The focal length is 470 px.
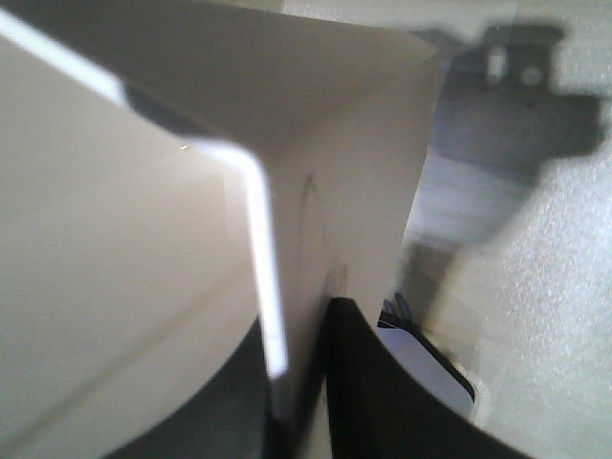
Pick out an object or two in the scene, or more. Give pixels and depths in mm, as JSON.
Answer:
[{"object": "thin bin wall", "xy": [125, 240], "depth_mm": 329}]

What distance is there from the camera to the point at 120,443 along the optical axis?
22.4 centimetres

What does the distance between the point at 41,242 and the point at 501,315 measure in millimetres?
629

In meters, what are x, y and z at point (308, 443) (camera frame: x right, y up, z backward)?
(0.000, -0.053, -0.111)

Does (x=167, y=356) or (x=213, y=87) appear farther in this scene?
(x=167, y=356)

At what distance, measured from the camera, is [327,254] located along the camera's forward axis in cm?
12.4

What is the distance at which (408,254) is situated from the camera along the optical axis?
782mm

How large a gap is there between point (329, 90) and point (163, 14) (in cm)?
4.8

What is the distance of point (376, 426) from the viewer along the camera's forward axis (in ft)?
0.219

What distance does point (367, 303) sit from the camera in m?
0.197

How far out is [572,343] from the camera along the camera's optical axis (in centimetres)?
66.9

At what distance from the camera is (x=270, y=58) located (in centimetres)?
13.3

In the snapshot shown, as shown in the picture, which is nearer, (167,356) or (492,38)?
(167,356)

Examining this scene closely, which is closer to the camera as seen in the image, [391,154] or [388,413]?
[388,413]

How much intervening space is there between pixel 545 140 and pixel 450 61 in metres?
0.169

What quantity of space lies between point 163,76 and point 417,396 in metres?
0.075

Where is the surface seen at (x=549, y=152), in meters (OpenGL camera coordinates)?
(0.327, 0.082, -0.649)

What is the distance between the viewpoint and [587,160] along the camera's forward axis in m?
0.629
